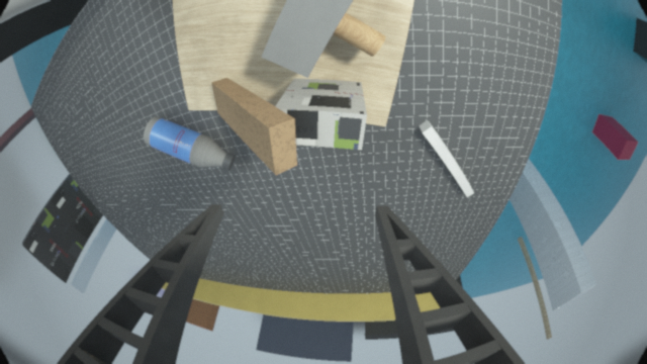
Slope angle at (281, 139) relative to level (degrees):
45
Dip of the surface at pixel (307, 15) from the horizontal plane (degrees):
0
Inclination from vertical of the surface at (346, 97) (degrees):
0
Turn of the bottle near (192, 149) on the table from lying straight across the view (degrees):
24
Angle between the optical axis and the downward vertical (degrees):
44
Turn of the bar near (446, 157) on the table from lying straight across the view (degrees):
43
